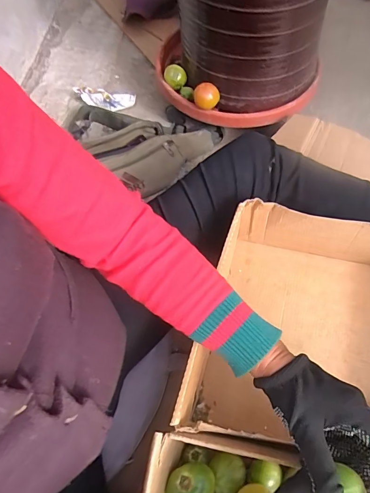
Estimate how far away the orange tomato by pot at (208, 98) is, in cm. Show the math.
Endpoints: (207, 82), (207, 110)
Real size ≈ 5.3 cm
Size in the image = 110 − 82 = 28 px
Focal length ≈ 350 px
Distance from the camera = focal length × real size ÷ size in the image = 350 × 5.3 ÷ 28 = 66.2 cm
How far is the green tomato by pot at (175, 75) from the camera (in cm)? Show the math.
Endpoints: (166, 66), (184, 85)
Real size ≈ 5.3 cm
Size in the image = √((184 − 166)² + (85 − 66)²) = 26 px
Distance from the camera = focal length × real size ÷ size in the image = 350 × 5.3 ÷ 26 = 71.3 cm
